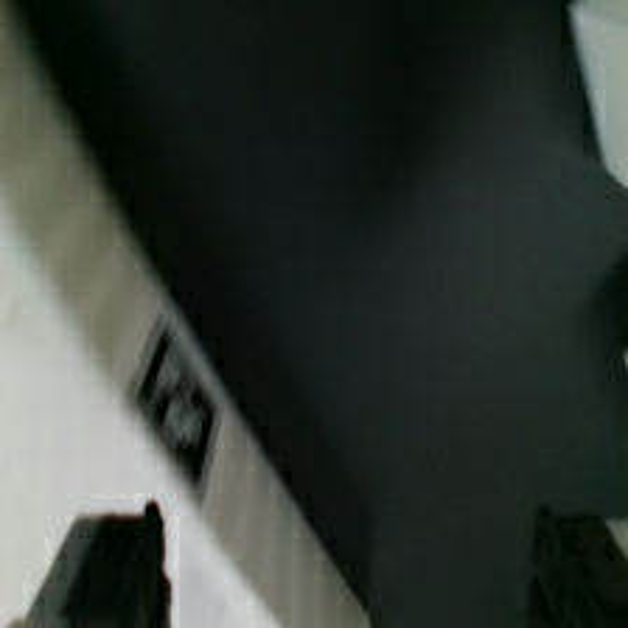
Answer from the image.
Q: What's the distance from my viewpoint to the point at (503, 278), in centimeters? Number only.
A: 13.2
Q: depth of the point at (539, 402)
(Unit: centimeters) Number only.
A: 14.2
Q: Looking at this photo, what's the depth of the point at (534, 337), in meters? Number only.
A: 0.137
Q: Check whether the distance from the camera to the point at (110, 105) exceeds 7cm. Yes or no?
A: Yes.
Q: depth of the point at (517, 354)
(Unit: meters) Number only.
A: 0.138
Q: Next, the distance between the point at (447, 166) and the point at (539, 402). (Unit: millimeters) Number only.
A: 56
